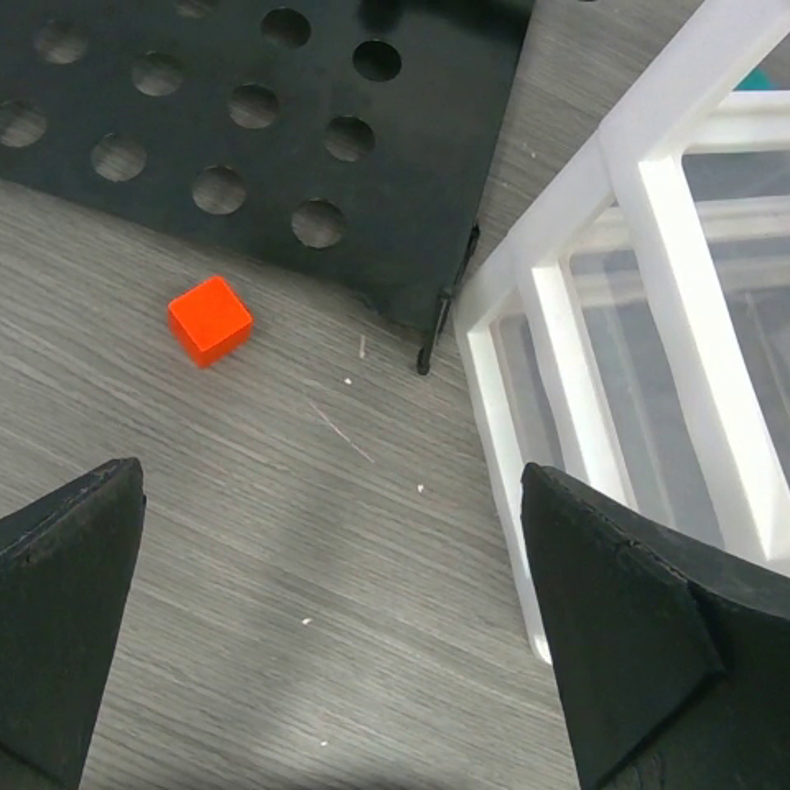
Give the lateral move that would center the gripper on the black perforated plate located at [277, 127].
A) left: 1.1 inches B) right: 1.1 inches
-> A
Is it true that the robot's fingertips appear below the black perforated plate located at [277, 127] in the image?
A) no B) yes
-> B
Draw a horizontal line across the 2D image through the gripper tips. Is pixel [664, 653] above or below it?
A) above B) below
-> B
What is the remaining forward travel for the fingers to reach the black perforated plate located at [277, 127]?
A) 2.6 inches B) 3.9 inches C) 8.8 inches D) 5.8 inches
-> C
